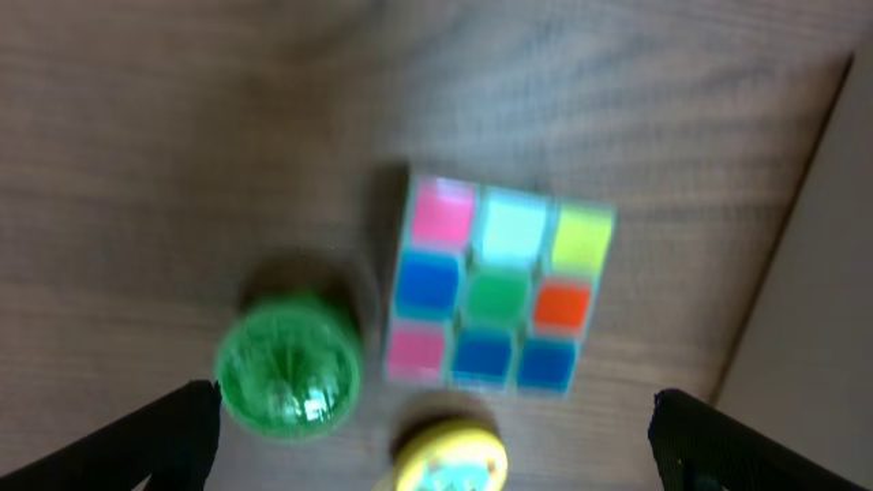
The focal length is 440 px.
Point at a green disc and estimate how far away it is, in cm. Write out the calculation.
Location: (289, 363)
Endpoints: (222, 387), (362, 351)
Apparent span = sqrt((362 - 222)**2 + (387 - 351)**2) = 145 px
True span ~ 5.0 cm
Depth = focal length * true span / apparent span = 440 * 5.0 / 145 = 15.2 cm
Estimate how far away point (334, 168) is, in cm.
16.1
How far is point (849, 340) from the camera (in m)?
0.15
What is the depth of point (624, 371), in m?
0.20
